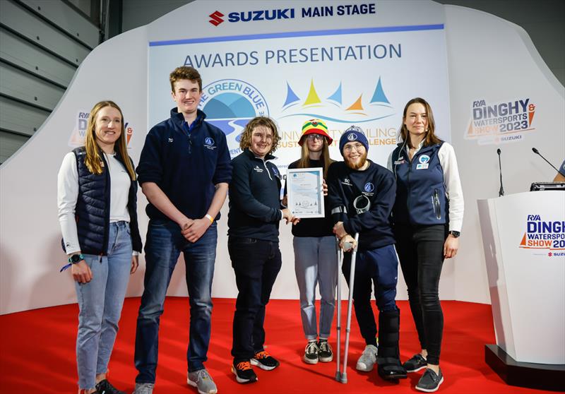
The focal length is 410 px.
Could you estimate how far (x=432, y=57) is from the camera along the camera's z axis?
489 cm

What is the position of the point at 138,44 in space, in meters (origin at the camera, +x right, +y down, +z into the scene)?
(-1.85, -1.97, 5.26)

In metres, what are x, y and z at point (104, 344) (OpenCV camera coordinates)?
(-0.92, 0.76, 2.10)

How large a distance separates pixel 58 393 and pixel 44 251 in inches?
112

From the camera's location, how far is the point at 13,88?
507 centimetres

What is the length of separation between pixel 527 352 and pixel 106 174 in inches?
98.6

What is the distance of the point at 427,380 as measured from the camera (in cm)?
223

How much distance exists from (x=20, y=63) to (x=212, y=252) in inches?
180

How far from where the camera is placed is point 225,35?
5.23 metres

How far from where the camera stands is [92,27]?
6.46m

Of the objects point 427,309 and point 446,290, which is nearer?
point 427,309

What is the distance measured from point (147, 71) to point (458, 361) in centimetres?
473

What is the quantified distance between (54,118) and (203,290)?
12.3 feet

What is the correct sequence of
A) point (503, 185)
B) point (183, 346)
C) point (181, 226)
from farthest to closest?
point (503, 185)
point (183, 346)
point (181, 226)

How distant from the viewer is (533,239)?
2.33 m

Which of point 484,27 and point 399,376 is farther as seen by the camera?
point 484,27

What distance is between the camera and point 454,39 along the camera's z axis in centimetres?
488

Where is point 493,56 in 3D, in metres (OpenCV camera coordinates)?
(2.46, -1.64, 4.77)

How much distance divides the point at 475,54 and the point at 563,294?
11.3ft

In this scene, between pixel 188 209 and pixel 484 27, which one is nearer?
pixel 188 209

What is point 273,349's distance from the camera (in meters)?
3.05

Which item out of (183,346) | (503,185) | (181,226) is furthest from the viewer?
(503,185)

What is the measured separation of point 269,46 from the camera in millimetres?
5168
